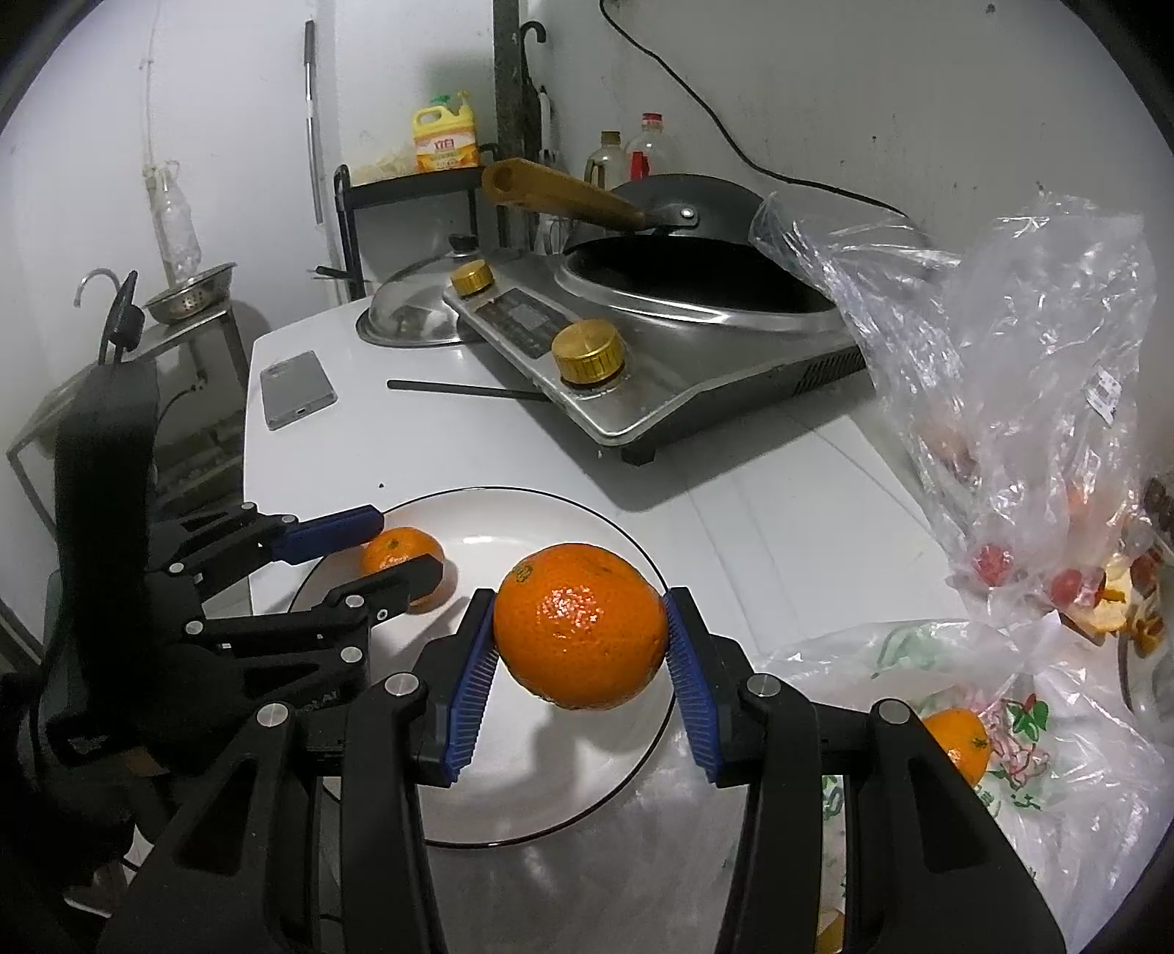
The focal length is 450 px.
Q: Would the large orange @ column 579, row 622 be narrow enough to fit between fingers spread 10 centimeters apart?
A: Yes
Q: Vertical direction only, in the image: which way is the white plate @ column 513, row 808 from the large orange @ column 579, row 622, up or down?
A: Down
